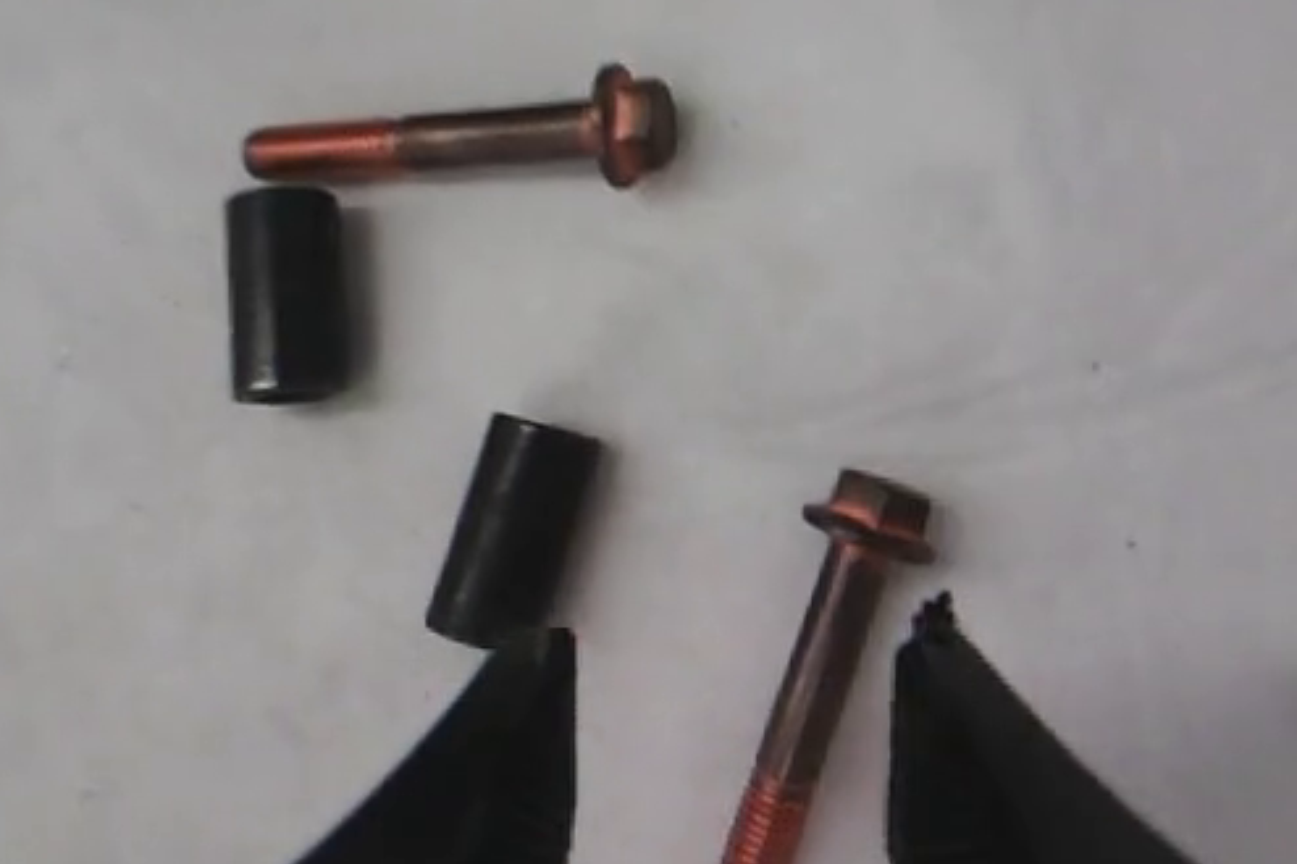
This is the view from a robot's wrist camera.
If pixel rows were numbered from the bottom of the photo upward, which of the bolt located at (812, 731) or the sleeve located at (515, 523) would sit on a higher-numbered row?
the sleeve
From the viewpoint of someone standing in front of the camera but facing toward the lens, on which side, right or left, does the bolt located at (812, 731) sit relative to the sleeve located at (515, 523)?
left
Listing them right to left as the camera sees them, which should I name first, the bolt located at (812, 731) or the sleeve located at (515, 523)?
the bolt
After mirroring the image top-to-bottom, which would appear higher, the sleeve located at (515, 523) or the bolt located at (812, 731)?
the bolt
